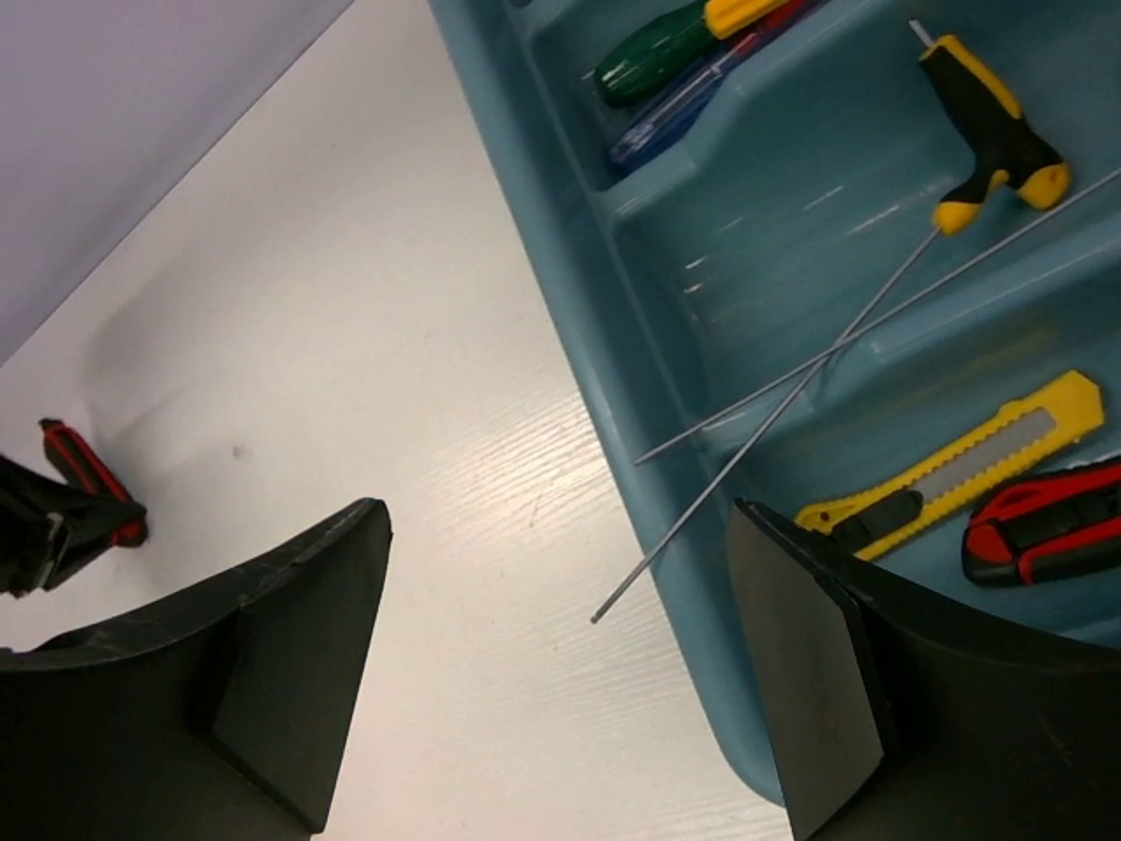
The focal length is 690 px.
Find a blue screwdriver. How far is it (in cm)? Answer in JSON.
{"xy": [675, 120], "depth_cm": 34.6}
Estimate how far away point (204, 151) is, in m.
0.592
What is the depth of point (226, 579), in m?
0.098
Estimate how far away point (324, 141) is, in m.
0.509
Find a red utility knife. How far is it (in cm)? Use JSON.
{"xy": [1051, 526], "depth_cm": 25.0}
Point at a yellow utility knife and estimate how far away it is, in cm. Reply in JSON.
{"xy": [955, 473], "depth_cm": 27.8}
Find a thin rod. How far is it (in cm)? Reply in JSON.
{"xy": [778, 410], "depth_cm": 26.3}
